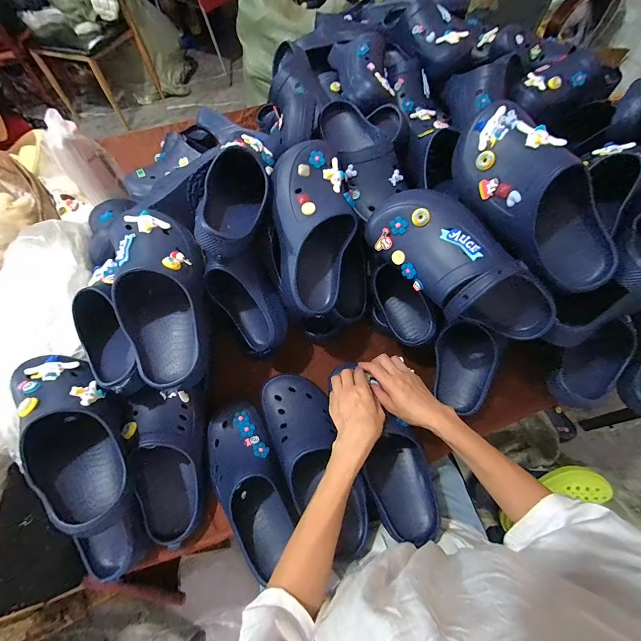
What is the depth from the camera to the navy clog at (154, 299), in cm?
47.1
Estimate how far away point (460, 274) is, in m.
0.406
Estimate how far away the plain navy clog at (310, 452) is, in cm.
51.7
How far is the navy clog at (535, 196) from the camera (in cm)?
42.4
